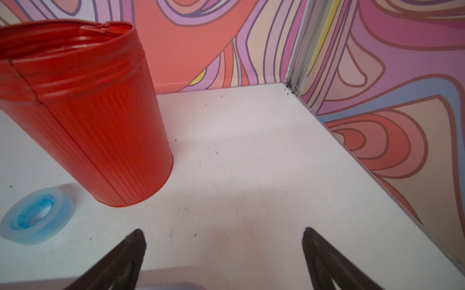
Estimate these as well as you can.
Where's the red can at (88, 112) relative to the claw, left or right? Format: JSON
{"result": "left"}
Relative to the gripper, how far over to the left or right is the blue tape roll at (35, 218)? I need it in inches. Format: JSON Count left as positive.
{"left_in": 8.2}
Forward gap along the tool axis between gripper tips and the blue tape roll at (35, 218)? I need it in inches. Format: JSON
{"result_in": 2.4}
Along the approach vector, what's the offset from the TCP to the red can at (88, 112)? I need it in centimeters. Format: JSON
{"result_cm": 5.3}
